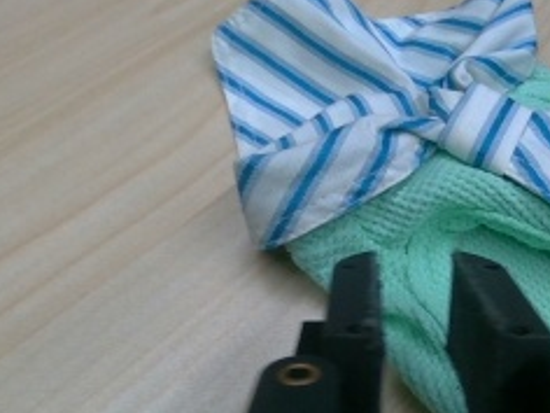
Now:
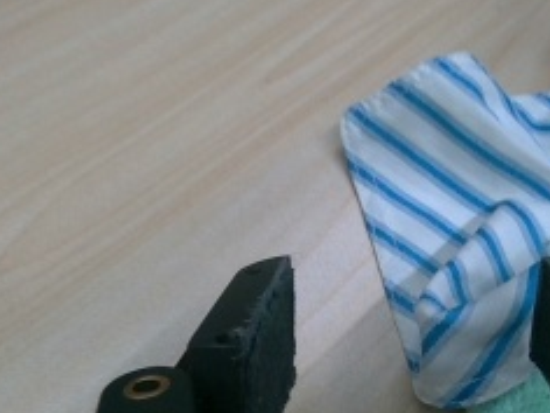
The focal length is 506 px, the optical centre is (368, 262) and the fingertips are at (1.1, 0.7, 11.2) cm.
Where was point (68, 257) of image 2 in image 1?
out of view
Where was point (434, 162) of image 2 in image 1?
[290, 67]
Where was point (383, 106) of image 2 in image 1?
[245, 20]
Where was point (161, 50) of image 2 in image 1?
out of view
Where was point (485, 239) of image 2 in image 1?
[319, 119]
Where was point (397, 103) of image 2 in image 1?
[256, 17]
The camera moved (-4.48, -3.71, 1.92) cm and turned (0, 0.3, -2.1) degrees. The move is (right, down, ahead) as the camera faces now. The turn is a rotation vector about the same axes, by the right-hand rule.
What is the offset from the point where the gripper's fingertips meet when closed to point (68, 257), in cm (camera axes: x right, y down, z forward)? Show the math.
Match in image 1: out of view, so can't triangulate
Depth ~ 13.5 cm
Right of the camera = (x - centre x) * depth / focal length = (68 - 368) * 13.5 / 506 = -8.0 cm
Down from the camera = (y - centre y) * depth / focal length = (257 - 262) * 13.5 / 506 = -0.1 cm
Offset = (right, down, depth) - fingertips = (-8.0, -0.1, 13.5) - (1.1, 0.7, 11.2) = (-9.1, -0.8, 2.3) cm
If I closed now, would that point be between the fingertips? no
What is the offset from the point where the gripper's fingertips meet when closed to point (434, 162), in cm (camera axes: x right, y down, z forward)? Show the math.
Match in image 1: (290, 67)
Lens distortion: small
Corrected for the turn = (290, 67) rotated by (0, -0.3, 2.1) degrees = (294, 64)
Parallax in x = 294 - 434 = -140 px
Pixels from centre = 294 - 368 = -74 px
Depth = (focal length * move right - pixels from centre * move ahead) / parallax = (506 * (-4.48) - (-74) * 1.92) / (-140) = (-2266.88 - (-142.08)) / (-140) = -2124.8 / (-140) = 15.2 cm
Right of the camera = (x - centre x) * depth / focal length = (434 - 368) * 15.2 / 506 = 2.0 cm
Down from the camera = (y - centre y) * depth / focal length = (162 - 262) * 15.2 / 506 = -3.0 cm
Offset = (right, down, depth) - fingertips = (2.0, -3.0, 15.2) - (1.1, 0.7, 11.2) = (0.9, -3.7, 4.0) cm
If I closed now, would that point be between the fingertips? no
